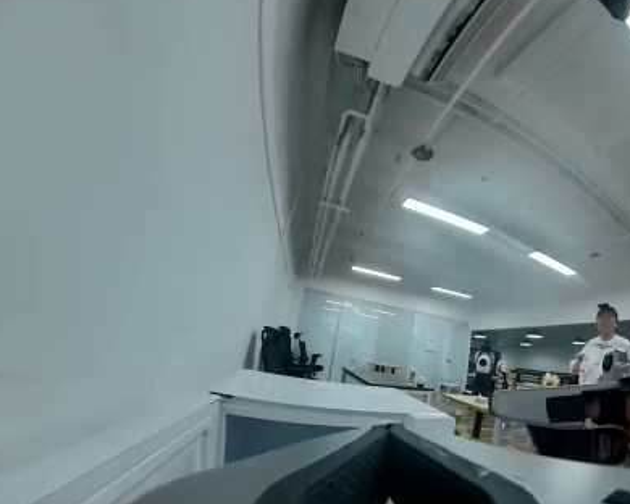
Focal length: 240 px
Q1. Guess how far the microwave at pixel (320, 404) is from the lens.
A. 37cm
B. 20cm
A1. A

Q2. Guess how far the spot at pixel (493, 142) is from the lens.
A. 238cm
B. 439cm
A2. A

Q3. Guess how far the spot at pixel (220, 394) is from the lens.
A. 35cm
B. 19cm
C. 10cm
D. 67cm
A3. A

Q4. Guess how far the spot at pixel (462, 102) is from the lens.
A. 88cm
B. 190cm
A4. B

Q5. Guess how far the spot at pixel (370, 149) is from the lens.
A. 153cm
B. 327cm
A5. B

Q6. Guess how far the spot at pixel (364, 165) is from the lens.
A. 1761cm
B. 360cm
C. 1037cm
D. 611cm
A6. B

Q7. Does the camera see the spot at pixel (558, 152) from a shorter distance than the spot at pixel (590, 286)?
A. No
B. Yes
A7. B

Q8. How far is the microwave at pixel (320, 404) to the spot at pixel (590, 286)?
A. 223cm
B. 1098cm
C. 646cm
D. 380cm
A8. C

